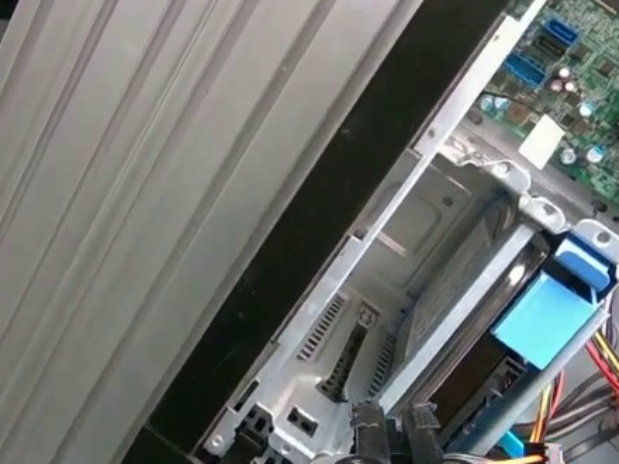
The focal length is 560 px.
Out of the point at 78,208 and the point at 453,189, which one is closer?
the point at 453,189

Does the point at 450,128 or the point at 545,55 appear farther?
the point at 545,55

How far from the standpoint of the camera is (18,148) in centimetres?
39.7

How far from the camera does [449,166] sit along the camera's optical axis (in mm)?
320

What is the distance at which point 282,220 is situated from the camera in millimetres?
170

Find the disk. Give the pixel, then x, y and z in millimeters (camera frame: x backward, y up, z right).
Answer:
(484, 367), at (-184, -46, 59)

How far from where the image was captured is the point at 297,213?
168 mm

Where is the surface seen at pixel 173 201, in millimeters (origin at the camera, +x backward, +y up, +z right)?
(-375, 20, -89)

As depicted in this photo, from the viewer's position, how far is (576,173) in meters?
0.289

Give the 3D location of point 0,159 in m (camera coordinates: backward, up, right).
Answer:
(-0.403, 0.051, -0.217)

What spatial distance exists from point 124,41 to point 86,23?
2.9 centimetres

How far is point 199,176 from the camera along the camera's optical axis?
1.203 feet

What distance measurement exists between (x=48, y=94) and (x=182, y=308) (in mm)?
170

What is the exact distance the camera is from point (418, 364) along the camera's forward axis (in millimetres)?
189

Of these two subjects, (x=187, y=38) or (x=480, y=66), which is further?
(x=187, y=38)

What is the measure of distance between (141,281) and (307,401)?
0.204 m

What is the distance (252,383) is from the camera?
0.193 meters

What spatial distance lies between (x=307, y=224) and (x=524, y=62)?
0.601ft
